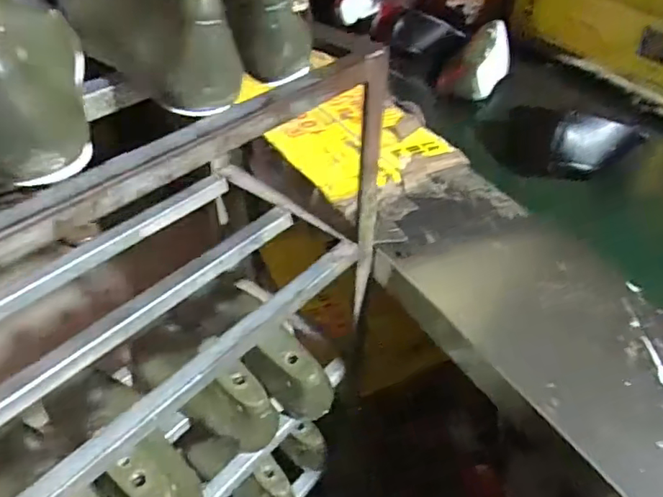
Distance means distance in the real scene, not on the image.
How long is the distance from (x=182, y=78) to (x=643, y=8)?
0.892 m

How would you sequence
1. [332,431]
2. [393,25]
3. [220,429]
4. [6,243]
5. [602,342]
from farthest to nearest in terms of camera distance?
[393,25], [332,431], [220,429], [602,342], [6,243]

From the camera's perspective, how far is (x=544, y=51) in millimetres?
1133

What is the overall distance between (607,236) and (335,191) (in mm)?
710

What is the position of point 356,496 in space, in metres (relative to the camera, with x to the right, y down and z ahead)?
(0.046, 0.433, 0.954)

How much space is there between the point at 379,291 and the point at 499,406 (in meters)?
0.198

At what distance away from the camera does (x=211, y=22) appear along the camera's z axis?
356 mm

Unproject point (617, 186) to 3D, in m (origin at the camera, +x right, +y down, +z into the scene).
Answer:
(0.561, -0.121, 1.042)

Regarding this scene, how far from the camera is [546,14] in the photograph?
3.654 ft

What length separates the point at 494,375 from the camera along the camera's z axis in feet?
1.710

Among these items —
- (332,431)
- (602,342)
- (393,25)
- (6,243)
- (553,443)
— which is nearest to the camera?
(6,243)

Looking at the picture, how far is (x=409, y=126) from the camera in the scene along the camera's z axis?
0.841m

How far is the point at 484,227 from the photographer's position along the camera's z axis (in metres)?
0.651

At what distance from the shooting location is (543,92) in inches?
46.06

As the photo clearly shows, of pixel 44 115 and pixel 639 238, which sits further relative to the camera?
pixel 639 238

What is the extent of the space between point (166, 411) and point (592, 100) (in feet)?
3.152

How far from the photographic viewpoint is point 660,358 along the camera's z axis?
52.4 cm

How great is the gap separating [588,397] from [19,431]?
0.585 meters

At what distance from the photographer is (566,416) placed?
0.467 m

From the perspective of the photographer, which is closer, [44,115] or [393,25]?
[44,115]

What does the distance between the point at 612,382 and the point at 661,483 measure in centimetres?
9.4

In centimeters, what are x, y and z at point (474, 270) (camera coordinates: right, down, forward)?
(16.2, 2.5, 60.6)

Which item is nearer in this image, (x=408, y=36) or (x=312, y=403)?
(x=312, y=403)
